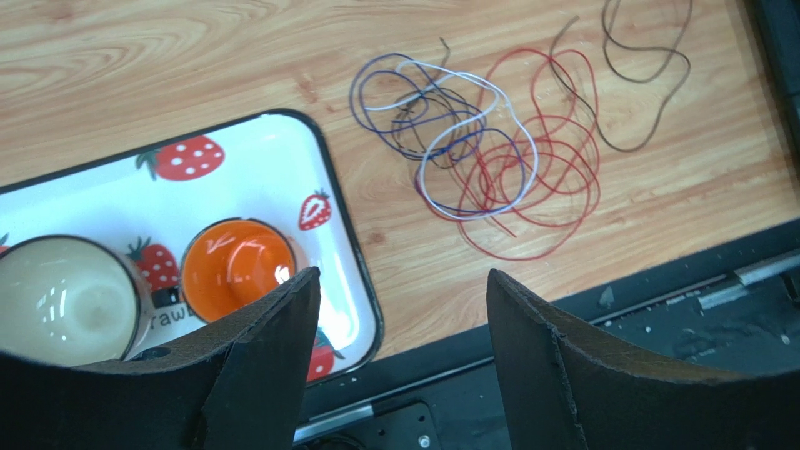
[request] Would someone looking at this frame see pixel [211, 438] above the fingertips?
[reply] no
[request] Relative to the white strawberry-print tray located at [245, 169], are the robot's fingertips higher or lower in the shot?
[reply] lower
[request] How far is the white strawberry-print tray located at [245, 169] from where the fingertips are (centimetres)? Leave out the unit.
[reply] 30.9
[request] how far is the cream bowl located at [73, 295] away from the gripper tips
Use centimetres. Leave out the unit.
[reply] 37.5
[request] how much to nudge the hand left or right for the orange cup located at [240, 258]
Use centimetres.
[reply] 15.8 to the left
